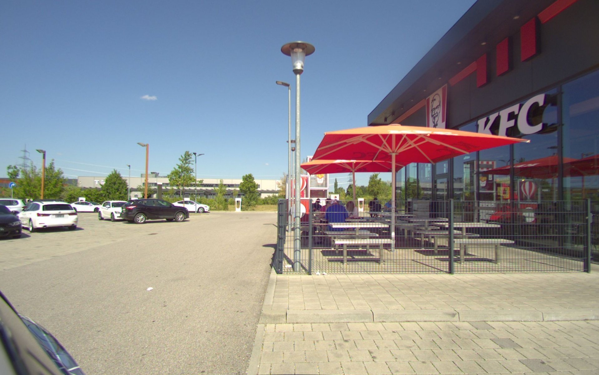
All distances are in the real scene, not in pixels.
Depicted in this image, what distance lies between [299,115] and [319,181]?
1257cm

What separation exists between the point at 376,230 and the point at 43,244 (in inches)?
504

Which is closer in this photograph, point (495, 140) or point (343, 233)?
point (495, 140)

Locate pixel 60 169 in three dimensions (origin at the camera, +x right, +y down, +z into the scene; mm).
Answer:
(-23019, -1574, 30624)

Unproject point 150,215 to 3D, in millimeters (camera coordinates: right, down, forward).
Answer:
(-9410, 1853, 20305)

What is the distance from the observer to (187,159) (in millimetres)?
30716

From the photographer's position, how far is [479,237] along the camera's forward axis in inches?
421

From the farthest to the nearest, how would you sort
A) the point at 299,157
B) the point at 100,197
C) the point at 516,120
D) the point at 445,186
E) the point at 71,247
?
the point at 100,197 > the point at 445,186 > the point at 71,247 > the point at 516,120 > the point at 299,157

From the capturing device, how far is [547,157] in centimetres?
1240

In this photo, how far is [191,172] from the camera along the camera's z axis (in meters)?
31.8

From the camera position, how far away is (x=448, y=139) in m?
7.72

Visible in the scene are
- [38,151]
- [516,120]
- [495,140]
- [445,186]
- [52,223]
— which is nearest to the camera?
[495,140]

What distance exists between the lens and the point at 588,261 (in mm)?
6642

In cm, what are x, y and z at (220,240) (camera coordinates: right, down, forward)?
(-272, 190, 1139)

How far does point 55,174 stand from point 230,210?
833 inches

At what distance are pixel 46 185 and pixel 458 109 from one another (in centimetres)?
3510

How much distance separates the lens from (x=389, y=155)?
31.1 ft

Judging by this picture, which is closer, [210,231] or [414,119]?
[210,231]

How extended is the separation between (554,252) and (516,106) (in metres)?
3.93

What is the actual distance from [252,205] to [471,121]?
35817mm

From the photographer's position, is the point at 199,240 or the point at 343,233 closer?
the point at 343,233

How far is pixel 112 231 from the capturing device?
52.2 ft

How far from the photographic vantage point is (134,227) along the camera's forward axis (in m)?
18.2
